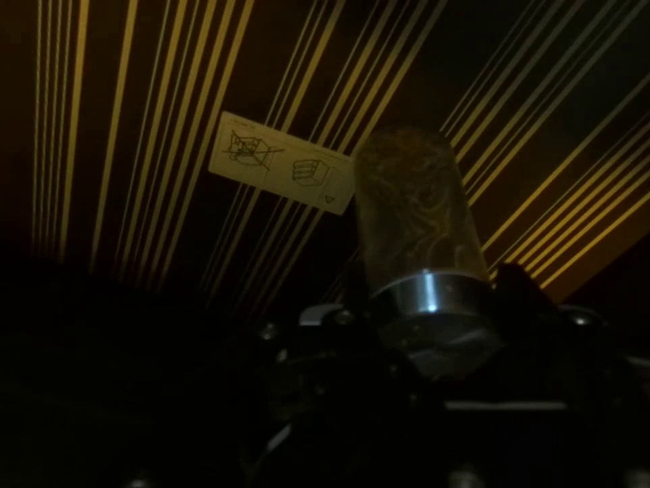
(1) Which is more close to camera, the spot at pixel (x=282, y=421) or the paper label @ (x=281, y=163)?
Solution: The spot at pixel (x=282, y=421).
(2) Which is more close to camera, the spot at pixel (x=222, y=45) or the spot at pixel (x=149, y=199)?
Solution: The spot at pixel (x=222, y=45).
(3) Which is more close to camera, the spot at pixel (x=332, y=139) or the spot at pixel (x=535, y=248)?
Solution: The spot at pixel (x=332, y=139).
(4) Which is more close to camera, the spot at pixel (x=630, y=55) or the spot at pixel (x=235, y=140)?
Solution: The spot at pixel (x=630, y=55).
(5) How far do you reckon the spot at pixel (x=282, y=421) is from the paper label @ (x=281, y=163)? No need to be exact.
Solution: 9 inches.
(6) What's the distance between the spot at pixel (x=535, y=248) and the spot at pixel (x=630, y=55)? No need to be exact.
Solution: 6 inches.
